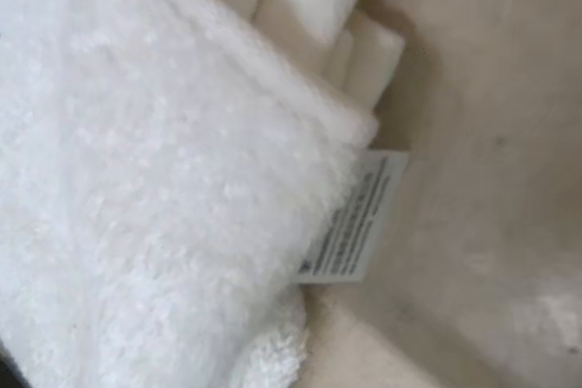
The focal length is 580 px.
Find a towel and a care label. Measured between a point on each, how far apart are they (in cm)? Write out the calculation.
Towel: pixel (157, 64), depth: about 11.3 cm
Care label: pixel (342, 254), depth: about 12.1 cm
Gap in the image plane: about 5.1 cm
Depth gap = 12.1 - 11.3 = 0.8 cm
Straight-line distance = sqrt(gap in the image plane^2 + depth gap^2) = sqrt(5.1^2 + 0.8^2) = 5.2 cm
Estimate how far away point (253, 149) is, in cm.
10.5
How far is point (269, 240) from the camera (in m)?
0.107
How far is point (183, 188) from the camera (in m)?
0.113
